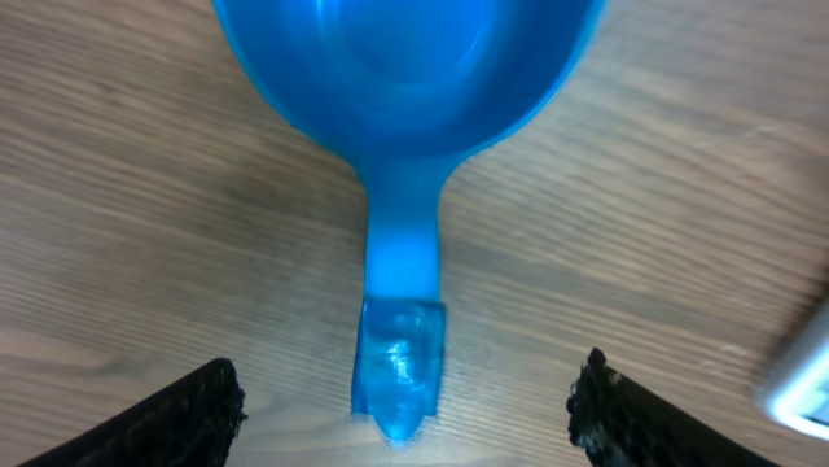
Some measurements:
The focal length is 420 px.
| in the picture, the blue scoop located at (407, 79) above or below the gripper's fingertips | above |
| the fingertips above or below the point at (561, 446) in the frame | above |
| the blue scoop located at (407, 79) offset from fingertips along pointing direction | 7.8 cm |
